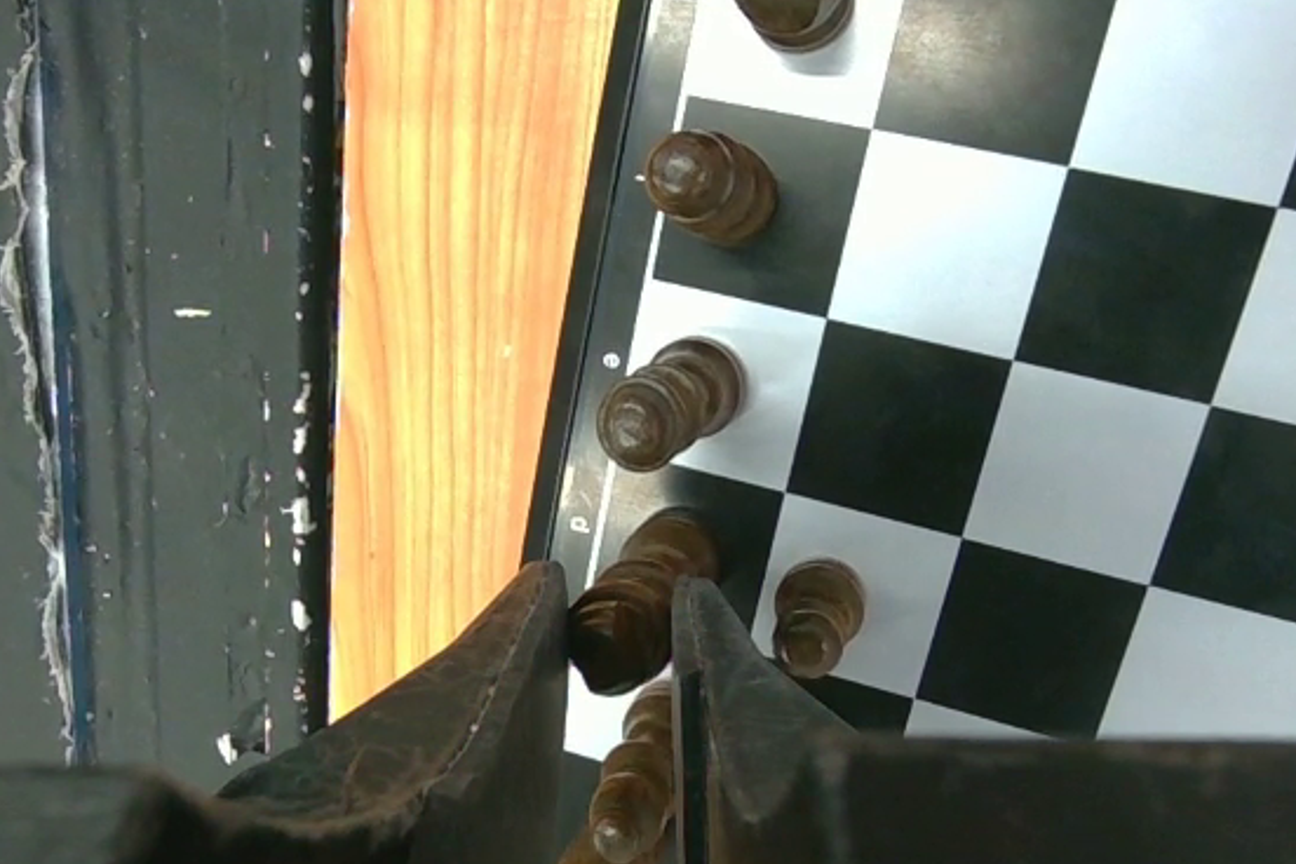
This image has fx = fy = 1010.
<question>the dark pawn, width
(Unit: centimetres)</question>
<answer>1.6</answer>
